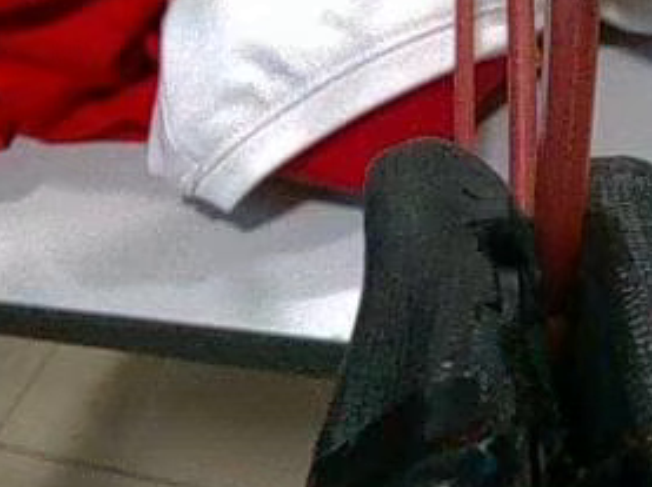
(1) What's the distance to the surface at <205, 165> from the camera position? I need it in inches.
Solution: 9.1 in
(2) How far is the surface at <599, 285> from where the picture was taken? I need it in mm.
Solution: 71 mm
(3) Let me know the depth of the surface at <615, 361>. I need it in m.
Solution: 0.065 m
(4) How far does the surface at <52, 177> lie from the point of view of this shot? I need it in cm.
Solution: 30.0 cm
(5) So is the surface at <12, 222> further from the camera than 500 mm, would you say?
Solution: Nope
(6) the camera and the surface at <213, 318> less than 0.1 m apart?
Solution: Nope
